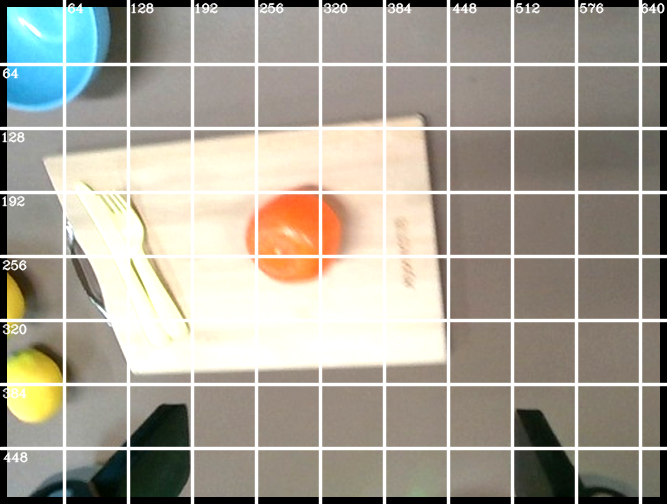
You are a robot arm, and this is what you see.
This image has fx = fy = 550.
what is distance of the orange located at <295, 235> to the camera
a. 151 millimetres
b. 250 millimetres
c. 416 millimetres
c. 416 millimetres

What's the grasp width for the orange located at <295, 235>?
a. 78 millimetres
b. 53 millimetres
a. 78 millimetres

